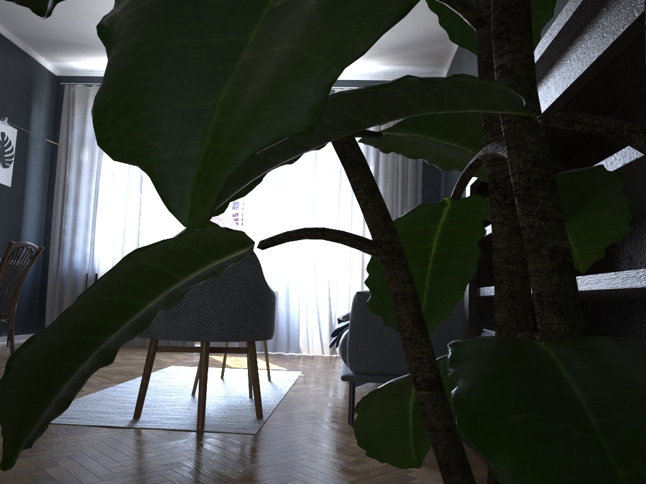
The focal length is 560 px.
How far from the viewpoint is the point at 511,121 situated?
0.24 metres

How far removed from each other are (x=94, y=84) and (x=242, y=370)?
149 inches

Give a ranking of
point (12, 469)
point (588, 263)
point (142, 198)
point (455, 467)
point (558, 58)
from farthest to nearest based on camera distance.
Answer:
1. point (142, 198)
2. point (12, 469)
3. point (558, 58)
4. point (588, 263)
5. point (455, 467)

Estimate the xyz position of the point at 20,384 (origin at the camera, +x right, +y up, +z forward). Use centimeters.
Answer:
(-14, -6, 26)

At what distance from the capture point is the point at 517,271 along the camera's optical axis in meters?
0.28

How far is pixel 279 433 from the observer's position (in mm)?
2257

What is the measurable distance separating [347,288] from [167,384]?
2650 millimetres

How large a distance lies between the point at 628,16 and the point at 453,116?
0.75 m

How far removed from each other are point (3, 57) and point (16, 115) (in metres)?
0.54

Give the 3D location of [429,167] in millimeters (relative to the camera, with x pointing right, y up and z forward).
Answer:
(1129, 882, 5939)

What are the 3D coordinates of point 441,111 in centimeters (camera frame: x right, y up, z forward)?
(5, 6, 23)

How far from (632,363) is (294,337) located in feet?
18.0

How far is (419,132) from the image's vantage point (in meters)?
0.45

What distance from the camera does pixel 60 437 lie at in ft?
6.80

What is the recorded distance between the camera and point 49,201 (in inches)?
242

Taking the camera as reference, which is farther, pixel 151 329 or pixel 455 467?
pixel 151 329

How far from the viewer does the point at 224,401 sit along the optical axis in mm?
2893

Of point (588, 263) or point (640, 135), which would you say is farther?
point (588, 263)

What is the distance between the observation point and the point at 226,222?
20.4 feet

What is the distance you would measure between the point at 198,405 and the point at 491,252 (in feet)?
4.47

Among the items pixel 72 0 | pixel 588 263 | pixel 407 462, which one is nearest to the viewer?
pixel 588 263

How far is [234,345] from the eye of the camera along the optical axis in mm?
5864

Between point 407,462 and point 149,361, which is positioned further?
point 149,361
